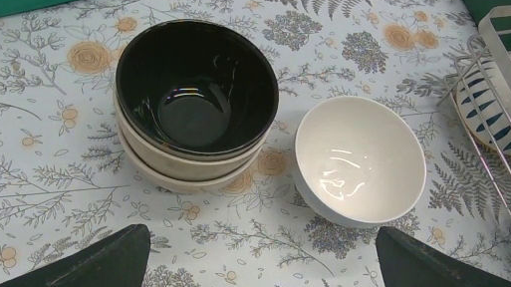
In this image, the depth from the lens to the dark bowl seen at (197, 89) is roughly 31 centimeters.
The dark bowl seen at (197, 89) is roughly 11 centimeters across.
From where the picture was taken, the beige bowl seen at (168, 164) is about 26 centimeters away.
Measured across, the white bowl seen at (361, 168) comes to 11 centimeters.
